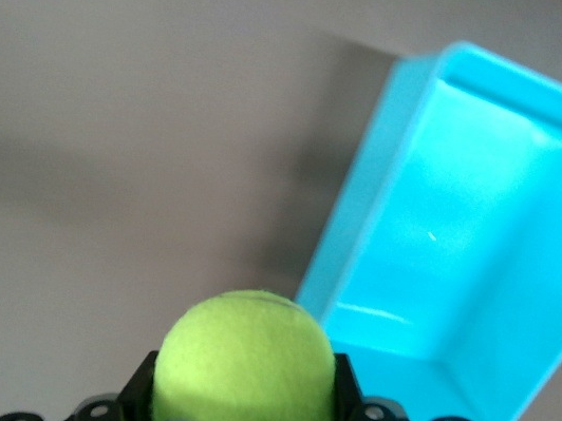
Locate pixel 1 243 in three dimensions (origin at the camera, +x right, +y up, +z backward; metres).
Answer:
(-0.260, -0.030, -0.375)

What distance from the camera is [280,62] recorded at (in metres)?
0.350

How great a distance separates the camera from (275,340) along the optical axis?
0.128 meters

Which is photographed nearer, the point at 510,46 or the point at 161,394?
the point at 161,394

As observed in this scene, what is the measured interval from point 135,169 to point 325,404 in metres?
0.297

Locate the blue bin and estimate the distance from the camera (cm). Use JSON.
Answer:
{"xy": [467, 242], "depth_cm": 44.2}

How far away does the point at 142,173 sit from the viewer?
0.368m

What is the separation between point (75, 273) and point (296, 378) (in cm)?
34.1

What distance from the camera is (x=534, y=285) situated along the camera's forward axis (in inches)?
16.67

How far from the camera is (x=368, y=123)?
1.243 feet

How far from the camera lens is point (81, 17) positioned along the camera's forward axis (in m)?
0.319

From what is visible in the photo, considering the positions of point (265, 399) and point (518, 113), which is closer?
point (265, 399)

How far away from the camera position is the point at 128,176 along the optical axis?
0.368 meters

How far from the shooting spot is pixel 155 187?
37.5 cm

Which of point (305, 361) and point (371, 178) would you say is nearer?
point (305, 361)

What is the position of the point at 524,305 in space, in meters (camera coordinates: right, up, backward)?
(0.257, -0.100, -0.427)

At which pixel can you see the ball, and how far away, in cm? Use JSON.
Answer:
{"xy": [244, 375], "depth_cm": 12.0}

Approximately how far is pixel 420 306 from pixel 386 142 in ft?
0.739

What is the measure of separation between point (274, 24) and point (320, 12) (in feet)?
0.130
